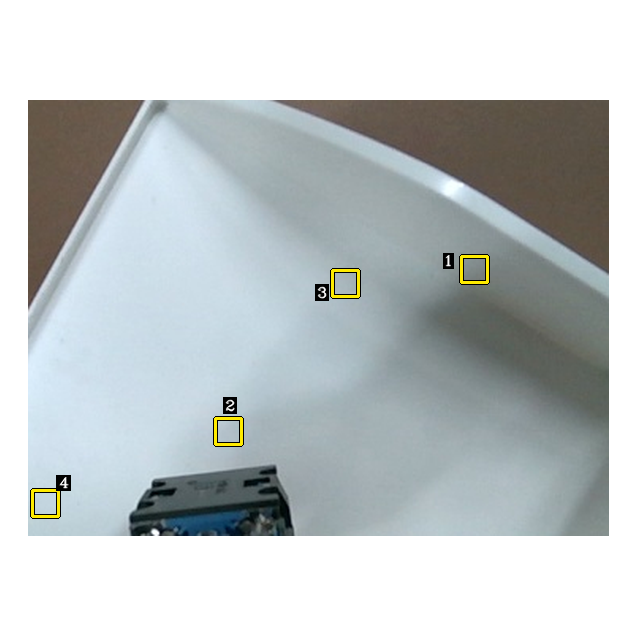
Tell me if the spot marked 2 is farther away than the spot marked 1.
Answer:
Yes
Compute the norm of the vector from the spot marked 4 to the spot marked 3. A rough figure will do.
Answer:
5 in
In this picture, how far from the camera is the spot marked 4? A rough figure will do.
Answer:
7 in
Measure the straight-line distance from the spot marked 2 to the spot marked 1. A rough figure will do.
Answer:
4 in
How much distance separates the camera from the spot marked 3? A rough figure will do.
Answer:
8 in
